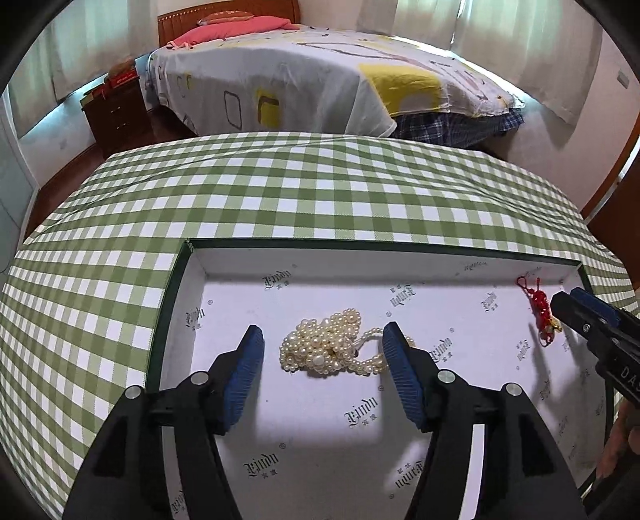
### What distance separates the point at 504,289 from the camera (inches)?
6.1

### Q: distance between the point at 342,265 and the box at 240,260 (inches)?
2.3

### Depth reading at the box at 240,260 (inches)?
5.2

